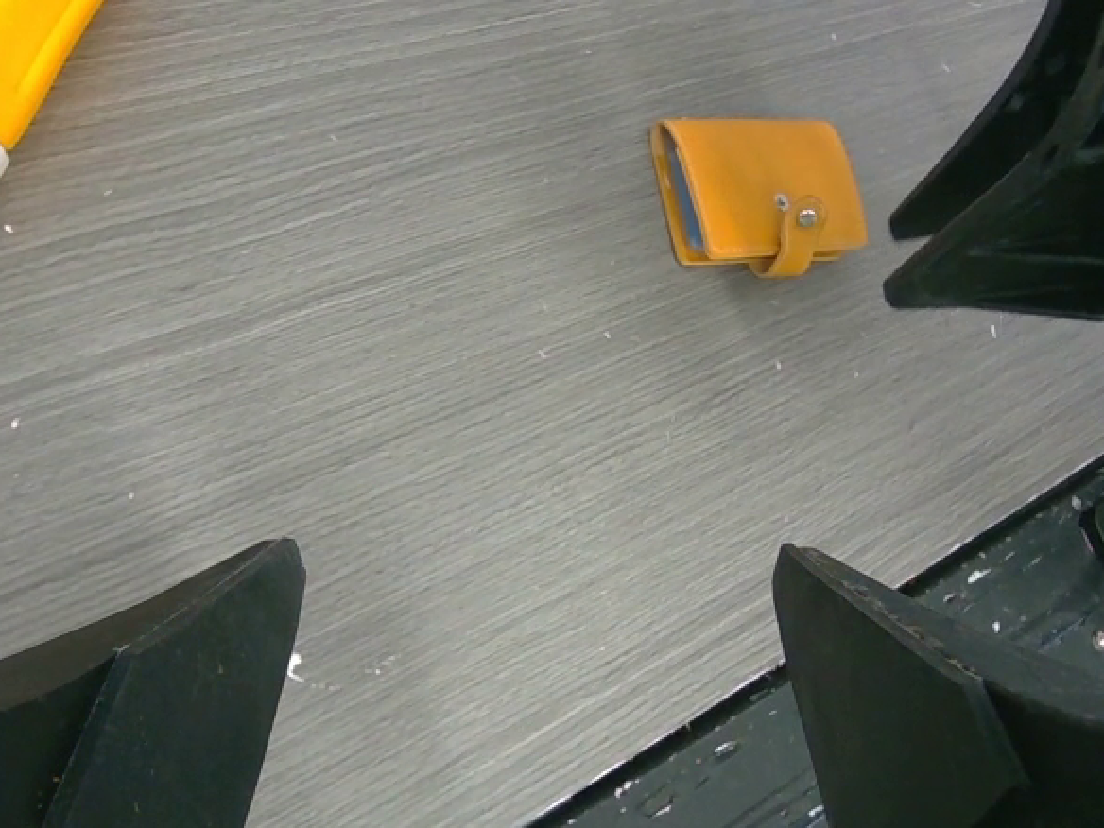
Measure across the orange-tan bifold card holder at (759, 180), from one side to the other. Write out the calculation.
Physical size ~ 8.1 cm
Opposite edges: (758, 120), (758, 275)
Apparent size = 275 - 120 = 155 px
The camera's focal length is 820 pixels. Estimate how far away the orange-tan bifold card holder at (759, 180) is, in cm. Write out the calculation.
Depth = focal length * physical size / apparent size = 820 * 8.1 / 155 = 42.9 cm
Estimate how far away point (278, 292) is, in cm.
32.6
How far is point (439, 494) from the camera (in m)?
0.335
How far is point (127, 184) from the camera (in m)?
0.313
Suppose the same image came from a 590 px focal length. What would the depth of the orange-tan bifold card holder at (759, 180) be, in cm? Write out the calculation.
Depth = focal length * physical size / apparent size = 590 * 8.1 / 155 = 30.8 cm
